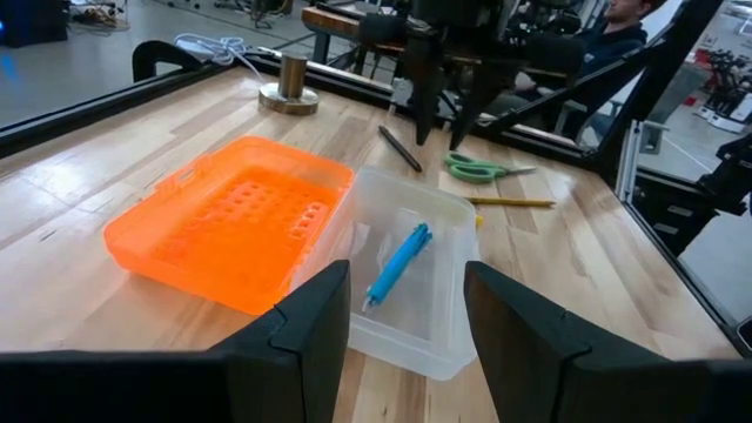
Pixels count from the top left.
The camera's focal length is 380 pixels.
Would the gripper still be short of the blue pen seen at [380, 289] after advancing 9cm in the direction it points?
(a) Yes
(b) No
a
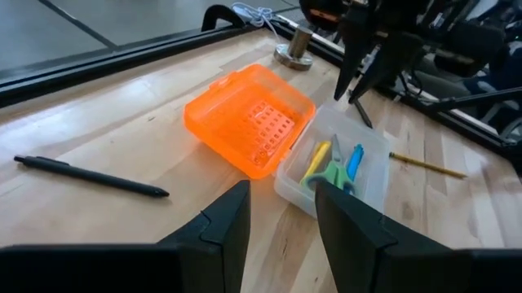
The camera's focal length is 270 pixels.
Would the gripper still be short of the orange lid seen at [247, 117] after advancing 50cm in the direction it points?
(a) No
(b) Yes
a
